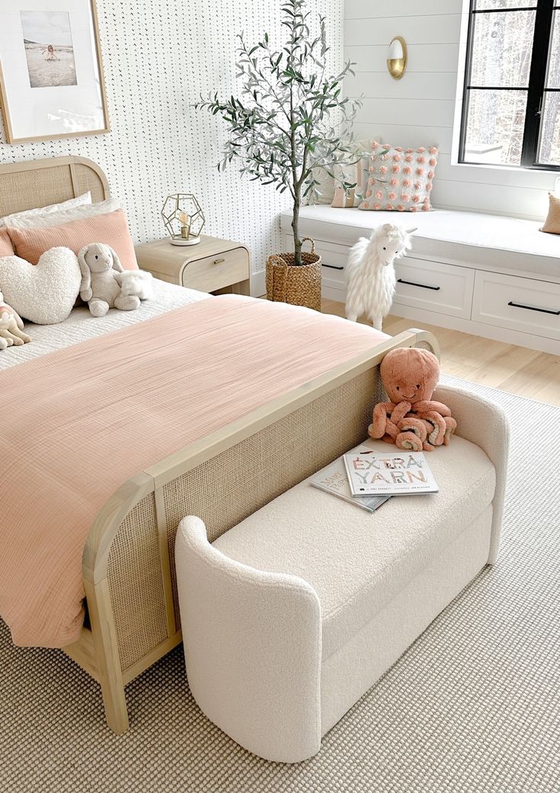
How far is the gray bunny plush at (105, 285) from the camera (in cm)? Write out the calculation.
Edge pixels: (91, 244), (126, 311)
Actual size ≈ 30.5 cm
Size in the image = sqrt((126 - 91)^2 + (311 - 244)^2) = 76 px
Focal length ≈ 730 px
Depth = focal length * actual size / size in the image = 730 * 30.5 / 76 = 293.0 cm
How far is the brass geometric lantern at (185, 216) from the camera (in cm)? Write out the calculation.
Edge pixels: (182, 193), (182, 246)
Actual size ≈ 28.4 cm
Size in the image = 246 - 193 = 53 px
Depth = focal length * actual size / size in the image = 730 * 28.4 / 53 = 391.2 cm
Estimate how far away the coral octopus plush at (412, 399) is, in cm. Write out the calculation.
Edge pixels: (412, 347), (412, 451)
Actual size ≈ 31.5 cm
Size in the image = 451 - 347 = 104 px
Depth = focal length * actual size / size in the image = 730 * 31.5 / 104 = 221.1 cm
